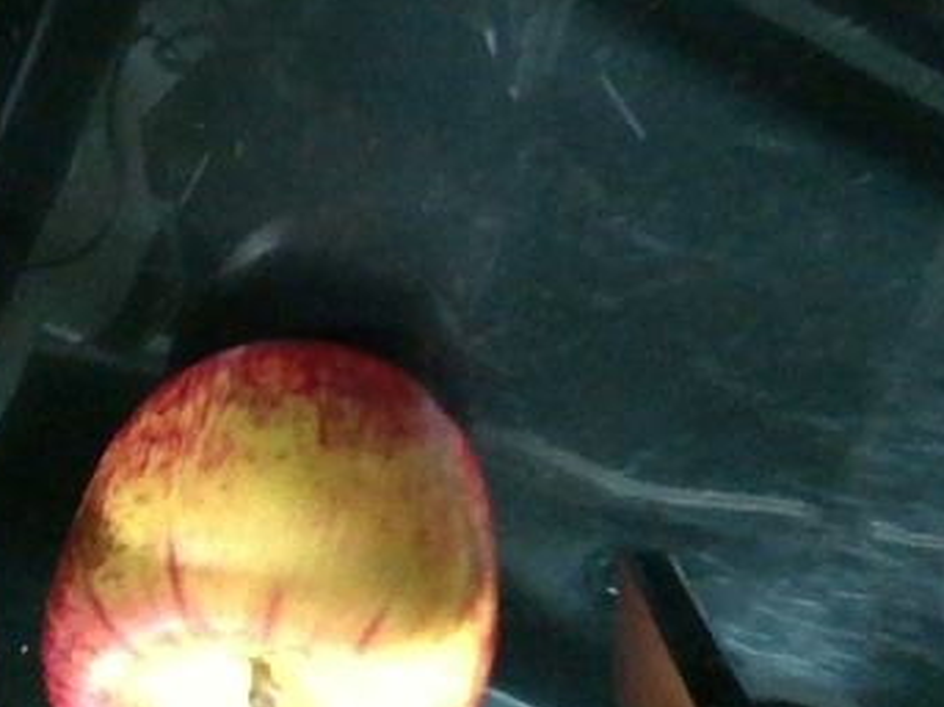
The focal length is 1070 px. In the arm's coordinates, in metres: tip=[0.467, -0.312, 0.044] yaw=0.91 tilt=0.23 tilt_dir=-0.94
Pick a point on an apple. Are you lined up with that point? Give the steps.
Apple: pixel (271, 589)
Spot straight below the gripper: (300, 607)
Offset right in the image ≈ -0.001 m
Offset up in the image ≈ 0.016 m
Image right, in the arm's axes = (cos(yaw), sin(yaw)) = (cos(0.91), sin(0.91)) = (0.614, 0.790)
Image up, in the arm's axes = (-sin(yaw), cos(yaw)) = (-0.790, 0.614)
Move = offset right × image right + offset up × image up = -0.001 × (0.614, 0.790) + 0.016 × (-0.790, 0.614) = (-0.013, 0.009) m
Target = tip + move = (0.467, -0.312) + (-0.013, 0.009) = (0.454, -0.303) m
Distance to move = √((-0.013)² + 0.009²) = 0.016 m
Lined up (within 0.02 m)? 0.016 < 0.02, so yes
